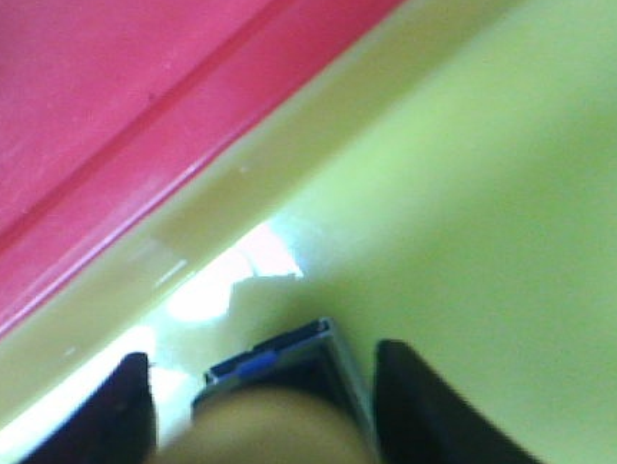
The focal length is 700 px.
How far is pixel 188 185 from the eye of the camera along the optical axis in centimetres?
13.9

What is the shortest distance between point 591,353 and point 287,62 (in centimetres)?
9.3

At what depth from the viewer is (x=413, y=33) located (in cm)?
14.5

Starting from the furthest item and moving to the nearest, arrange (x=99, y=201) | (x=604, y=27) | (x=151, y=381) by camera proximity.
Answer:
(x=604, y=27) > (x=99, y=201) > (x=151, y=381)

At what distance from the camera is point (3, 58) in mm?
168

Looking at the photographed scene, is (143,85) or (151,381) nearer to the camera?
(151,381)

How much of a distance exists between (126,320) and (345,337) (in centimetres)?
5.2

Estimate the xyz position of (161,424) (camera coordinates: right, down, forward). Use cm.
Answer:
(-3.6, 4.6, 17.1)

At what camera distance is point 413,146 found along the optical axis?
0.536ft

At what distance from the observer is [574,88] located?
160 mm

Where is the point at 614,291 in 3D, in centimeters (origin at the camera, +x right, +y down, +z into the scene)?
(6.7, 1.3, 16.2)

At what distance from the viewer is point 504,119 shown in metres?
0.162

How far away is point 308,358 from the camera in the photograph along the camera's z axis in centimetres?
14.5

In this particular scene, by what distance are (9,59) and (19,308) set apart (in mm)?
66

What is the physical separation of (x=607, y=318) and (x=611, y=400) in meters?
0.018

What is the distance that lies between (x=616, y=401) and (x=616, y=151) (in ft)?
0.181

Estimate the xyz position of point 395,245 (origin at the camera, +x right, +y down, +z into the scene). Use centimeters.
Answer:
(2.0, 0.3, 16.5)

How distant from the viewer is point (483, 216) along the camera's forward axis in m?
0.163

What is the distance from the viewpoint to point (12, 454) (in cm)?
17.3

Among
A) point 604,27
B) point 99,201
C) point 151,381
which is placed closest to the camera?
point 151,381

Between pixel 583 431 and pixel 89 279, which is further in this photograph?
pixel 583 431

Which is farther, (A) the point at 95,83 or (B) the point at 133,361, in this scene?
(A) the point at 95,83
